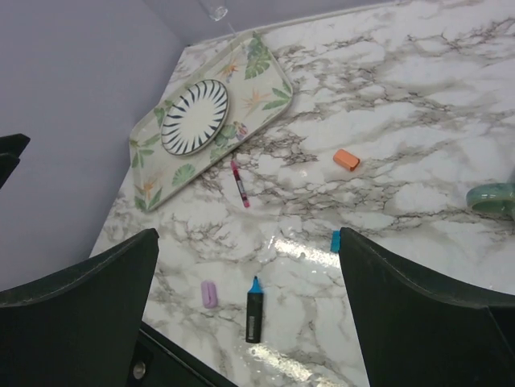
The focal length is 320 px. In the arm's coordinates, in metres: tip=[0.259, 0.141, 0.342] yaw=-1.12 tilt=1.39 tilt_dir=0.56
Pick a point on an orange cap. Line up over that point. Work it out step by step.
Orange cap: at (342, 157)
Going straight down, the gripper lands at: (390, 314)
Error right in the picture ≈ -0.023 m
Error up in the picture ≈ 0.233 m
Picture right, in the arm's axes = (cos(yaw), sin(yaw)) = (cos(-1.12), sin(-1.12)) = (0.436, -0.900)
Picture up, in the arm's axes = (-sin(yaw), cos(yaw)) = (0.900, 0.436)
Move = error right × picture right + error up × picture up = -0.023 × (0.436, -0.900) + 0.233 × (0.900, 0.436) = (0.200, 0.122) m
Target = tip + move = (0.259, 0.141) + (0.200, 0.122) = (0.459, 0.263) m
Distance to move = √(0.200² + 0.122²) = 0.234 m
Already lined up (within 0.02 m)? 0.234 ≥ 0.02, so no
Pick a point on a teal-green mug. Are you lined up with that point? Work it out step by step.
Teal-green mug: at (488, 197)
Going straight down, the gripper lands at: (390, 314)
Error right in the picture ≈ 0.133 m
Error up in the picture ≈ 0.098 m
Picture right, in the arm's axes = (cos(yaw), sin(yaw)) = (cos(-1.12), sin(-1.12)) = (0.436, -0.900)
Picture up, in the arm's axes = (-sin(yaw), cos(yaw)) = (0.900, 0.436)
Move = error right × picture right + error up × picture up = 0.133 × (0.436, -0.900) + 0.098 × (0.900, 0.436) = (0.146, -0.077) m
Target = tip + move = (0.259, 0.141) + (0.146, -0.077) = (0.405, 0.064) m
Distance to move = √(0.146² + (-0.077)²) = 0.165 m
Lined up (within 0.02 m)? 0.165 ≥ 0.02, so no
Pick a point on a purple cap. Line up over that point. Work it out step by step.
Purple cap: at (210, 300)
Going straight down, the gripper lands at: (390, 314)
Error right in the picture ≈ -0.284 m
Error up in the picture ≈ 0.044 m
Picture right, in the arm's axes = (cos(yaw), sin(yaw)) = (cos(-1.12), sin(-1.12)) = (0.436, -0.900)
Picture up, in the arm's axes = (-sin(yaw), cos(yaw)) = (0.900, 0.436)
Move = error right × picture right + error up × picture up = -0.284 × (0.436, -0.900) + 0.044 × (0.900, 0.436) = (-0.084, 0.275) m
Target = tip + move = (0.259, 0.141) + (-0.084, 0.275) = (0.175, 0.416) m
Distance to move = √((-0.084)² + 0.275²) = 0.288 m
Already lined up (within 0.02 m)? 0.288 ≥ 0.02, so no
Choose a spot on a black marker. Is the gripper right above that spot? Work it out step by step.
Black marker: at (254, 296)
Going straight down, the gripper lands at: (390, 314)
Error right in the picture ≈ -0.192 m
Error up in the picture ≈ 0.041 m
Picture right, in the arm's axes = (cos(yaw), sin(yaw)) = (cos(-1.12), sin(-1.12)) = (0.436, -0.900)
Picture up, in the arm's axes = (-sin(yaw), cos(yaw)) = (0.900, 0.436)
Move = error right × picture right + error up × picture up = -0.192 × (0.436, -0.900) + 0.041 × (0.900, 0.436) = (-0.047, 0.191) m
Target = tip + move = (0.259, 0.141) + (-0.047, 0.191) = (0.212, 0.332) m
Distance to move = √((-0.047)² + 0.191²) = 0.197 m
Lined up (within 0.02 m)? 0.197 ≥ 0.02, so no
